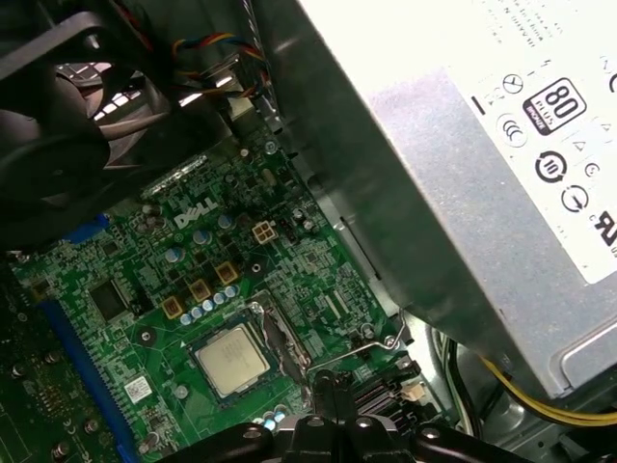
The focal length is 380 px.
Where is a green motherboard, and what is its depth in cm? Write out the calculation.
Location: (217, 286)
Opposite edges: (100, 375), (335, 231)
Span in pixels = sqrt((335 - 100)**2 + (375 - 231)**2) = 276 px
Physical span ~ 16.0 cm
Depth = focal length * physical span / span in pixels = 380 * 16.0 / 276 = 22.0 cm
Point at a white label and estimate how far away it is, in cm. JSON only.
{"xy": [534, 67], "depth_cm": 8.1}
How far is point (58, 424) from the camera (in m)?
0.178
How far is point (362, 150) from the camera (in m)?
0.104
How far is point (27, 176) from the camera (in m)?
0.120
